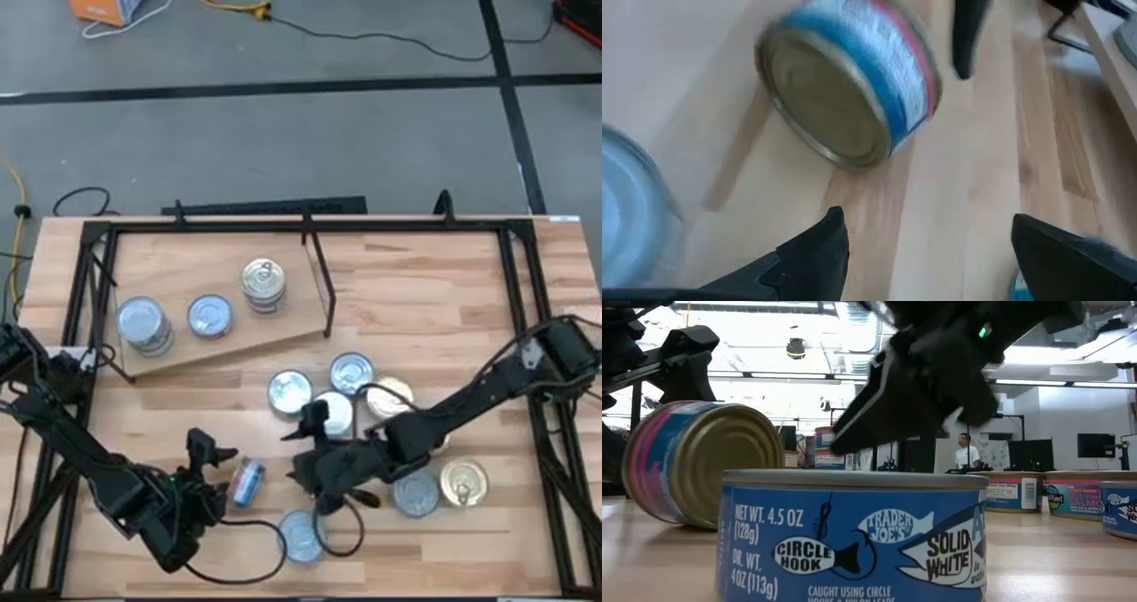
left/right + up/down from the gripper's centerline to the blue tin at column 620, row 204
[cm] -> 10.8cm to the left and 0.9cm up, roughly.
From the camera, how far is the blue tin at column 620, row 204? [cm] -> About 10.3cm.
